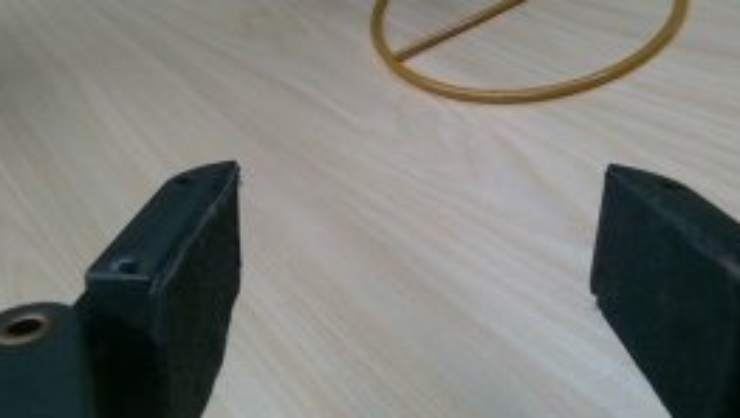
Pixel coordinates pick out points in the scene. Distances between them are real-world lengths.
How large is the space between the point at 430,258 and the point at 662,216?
153mm

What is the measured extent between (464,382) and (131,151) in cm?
21.5

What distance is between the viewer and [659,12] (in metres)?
0.288

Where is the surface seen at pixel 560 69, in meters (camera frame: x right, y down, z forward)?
(0.088, -0.065, 0.282)

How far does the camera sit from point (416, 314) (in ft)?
0.727

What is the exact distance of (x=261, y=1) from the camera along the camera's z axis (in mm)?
385

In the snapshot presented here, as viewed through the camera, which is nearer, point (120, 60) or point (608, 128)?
point (608, 128)

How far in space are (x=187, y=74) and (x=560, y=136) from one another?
0.216 m

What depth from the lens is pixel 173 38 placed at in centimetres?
38.3

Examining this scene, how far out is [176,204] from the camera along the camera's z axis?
8.5cm

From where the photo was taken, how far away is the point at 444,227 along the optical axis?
24.2cm

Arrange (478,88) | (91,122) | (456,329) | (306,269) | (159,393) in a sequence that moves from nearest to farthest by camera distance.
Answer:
1. (159,393)
2. (456,329)
3. (306,269)
4. (478,88)
5. (91,122)

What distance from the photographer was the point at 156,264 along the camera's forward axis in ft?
0.231

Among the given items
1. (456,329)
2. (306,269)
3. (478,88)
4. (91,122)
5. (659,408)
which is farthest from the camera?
(91,122)

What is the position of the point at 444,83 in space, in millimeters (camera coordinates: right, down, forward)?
(36, -61, 294)

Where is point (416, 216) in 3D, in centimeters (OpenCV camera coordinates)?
(1.9, 0.2, 24.9)

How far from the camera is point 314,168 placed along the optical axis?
0.280 metres

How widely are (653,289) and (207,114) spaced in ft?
0.905

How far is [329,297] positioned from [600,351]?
0.096 m

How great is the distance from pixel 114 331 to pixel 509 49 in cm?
26.7

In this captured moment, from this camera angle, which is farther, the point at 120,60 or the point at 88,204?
the point at 120,60

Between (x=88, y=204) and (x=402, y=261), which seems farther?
(x=88, y=204)

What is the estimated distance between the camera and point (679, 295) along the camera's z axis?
0.268 ft
